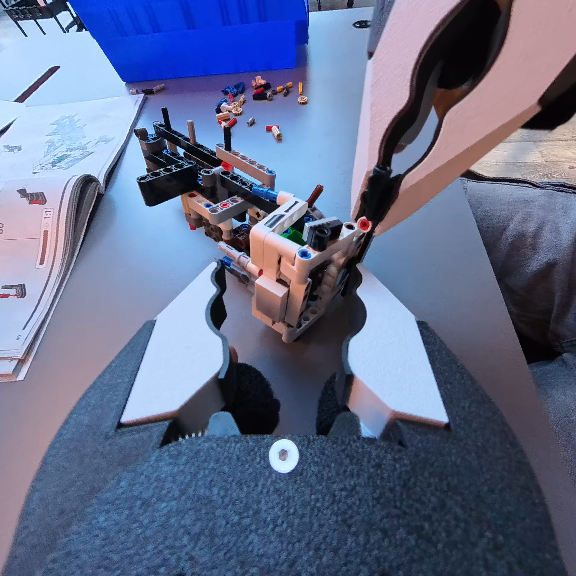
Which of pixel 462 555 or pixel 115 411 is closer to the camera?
pixel 462 555

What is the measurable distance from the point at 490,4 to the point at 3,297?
0.345 meters

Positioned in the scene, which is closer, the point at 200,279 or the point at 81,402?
the point at 81,402

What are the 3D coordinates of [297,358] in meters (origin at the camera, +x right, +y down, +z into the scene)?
(0.007, 0.047, 0.162)

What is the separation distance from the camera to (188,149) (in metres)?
0.175

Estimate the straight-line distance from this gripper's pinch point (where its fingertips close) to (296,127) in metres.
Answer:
0.219

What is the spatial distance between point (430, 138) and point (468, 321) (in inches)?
8.05

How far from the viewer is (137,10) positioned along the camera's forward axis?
0.296m

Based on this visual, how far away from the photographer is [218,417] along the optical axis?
6.0 cm

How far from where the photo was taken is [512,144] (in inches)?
50.80

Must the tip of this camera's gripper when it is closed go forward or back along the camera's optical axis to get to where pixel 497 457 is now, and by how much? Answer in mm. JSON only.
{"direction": "back", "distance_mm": 99}

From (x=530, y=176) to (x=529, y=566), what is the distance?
170.8 centimetres

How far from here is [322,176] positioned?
24.2cm

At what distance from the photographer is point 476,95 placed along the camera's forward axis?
0.276 ft

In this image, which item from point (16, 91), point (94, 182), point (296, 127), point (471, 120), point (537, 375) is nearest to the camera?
point (471, 120)

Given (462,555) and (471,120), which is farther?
(471,120)

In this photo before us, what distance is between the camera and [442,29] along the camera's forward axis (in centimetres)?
8.6

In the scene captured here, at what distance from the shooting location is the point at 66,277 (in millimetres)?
207

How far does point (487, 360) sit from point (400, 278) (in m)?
0.073

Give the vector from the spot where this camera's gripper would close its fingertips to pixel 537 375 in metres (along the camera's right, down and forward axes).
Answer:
(0.361, 0.141, 0.198)

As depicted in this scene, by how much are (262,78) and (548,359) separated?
0.633 meters

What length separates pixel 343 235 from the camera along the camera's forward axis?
0.109 meters

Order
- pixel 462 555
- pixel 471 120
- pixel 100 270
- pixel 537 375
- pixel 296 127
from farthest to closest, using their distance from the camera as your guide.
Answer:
pixel 537 375
pixel 296 127
pixel 100 270
pixel 471 120
pixel 462 555

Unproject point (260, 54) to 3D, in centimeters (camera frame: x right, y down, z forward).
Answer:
(-3.8, -32.6, 33.8)

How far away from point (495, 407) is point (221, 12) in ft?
1.505

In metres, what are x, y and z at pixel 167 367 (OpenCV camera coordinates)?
(-0.036, 0.024, 0.073)

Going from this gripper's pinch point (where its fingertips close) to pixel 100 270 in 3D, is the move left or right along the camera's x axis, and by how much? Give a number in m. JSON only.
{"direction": "left", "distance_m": 0.162}
